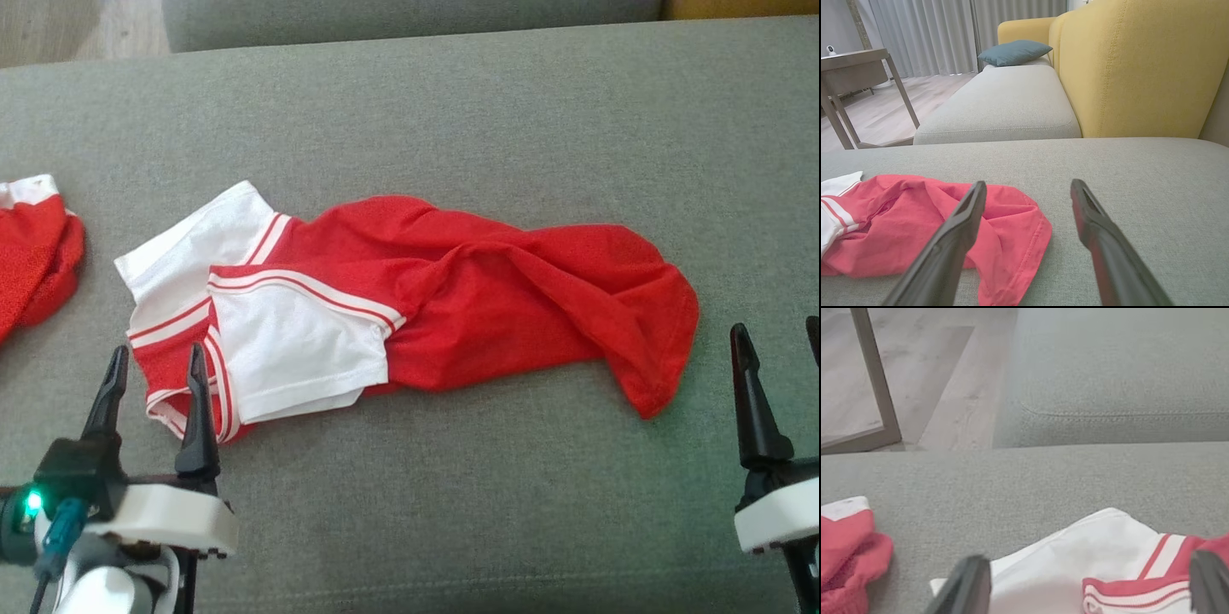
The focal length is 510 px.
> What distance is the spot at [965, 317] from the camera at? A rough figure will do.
around 103 in
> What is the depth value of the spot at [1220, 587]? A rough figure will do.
around 4 in
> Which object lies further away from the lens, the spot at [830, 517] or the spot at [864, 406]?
the spot at [864, 406]
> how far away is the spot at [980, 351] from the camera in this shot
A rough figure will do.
around 82 in
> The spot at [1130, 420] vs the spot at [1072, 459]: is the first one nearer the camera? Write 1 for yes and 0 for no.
0
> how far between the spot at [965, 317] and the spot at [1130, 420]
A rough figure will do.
around 84 in
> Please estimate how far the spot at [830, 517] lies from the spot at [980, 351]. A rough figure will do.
around 72 in
